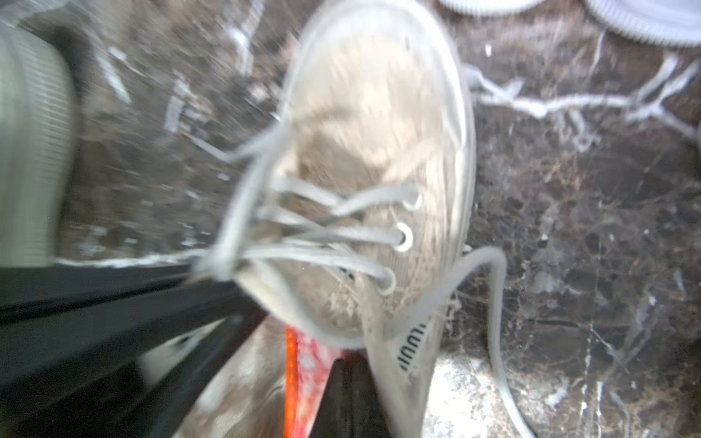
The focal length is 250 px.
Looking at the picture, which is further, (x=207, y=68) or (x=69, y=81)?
(x=69, y=81)

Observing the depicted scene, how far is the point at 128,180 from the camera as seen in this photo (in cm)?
19.7

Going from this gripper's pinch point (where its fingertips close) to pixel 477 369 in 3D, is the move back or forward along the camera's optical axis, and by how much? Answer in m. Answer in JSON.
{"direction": "forward", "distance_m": 0.035}

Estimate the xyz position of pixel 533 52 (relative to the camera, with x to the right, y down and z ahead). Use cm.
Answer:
(10.0, -8.6, 13.1)

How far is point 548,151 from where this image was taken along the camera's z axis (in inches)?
4.99

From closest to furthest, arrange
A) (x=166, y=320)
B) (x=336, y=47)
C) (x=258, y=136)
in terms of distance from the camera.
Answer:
1. (x=166, y=320)
2. (x=336, y=47)
3. (x=258, y=136)

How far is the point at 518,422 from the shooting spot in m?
0.124

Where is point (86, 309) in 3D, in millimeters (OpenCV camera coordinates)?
(-64, 19, 60)

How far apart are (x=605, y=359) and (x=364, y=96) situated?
0.528 ft

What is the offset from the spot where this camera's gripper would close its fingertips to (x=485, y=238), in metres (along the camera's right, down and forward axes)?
(0.074, -0.044, 0.037)

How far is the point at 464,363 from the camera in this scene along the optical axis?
132 millimetres

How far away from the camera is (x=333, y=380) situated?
0.077 meters

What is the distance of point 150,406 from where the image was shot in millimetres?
75

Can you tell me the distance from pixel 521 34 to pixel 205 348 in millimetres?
201

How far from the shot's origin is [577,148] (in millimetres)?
124

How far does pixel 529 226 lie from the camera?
0.127m

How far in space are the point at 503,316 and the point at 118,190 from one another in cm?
28.6

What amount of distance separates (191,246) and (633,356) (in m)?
0.259

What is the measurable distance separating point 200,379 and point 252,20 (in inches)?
8.16

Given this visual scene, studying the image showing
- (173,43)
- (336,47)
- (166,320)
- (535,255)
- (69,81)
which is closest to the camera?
(166,320)

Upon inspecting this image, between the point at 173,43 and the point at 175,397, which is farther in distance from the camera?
the point at 173,43

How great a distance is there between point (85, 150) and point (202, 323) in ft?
0.797

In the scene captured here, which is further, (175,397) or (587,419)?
(587,419)

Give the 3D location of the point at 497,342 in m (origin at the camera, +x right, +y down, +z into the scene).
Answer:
(0.079, 0.057, 0.128)

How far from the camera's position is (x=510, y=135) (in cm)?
13.1

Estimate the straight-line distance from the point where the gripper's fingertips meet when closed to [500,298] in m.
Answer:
0.088

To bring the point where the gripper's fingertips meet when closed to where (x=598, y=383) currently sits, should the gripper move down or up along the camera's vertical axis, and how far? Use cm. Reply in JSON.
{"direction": "down", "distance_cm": 2.0}
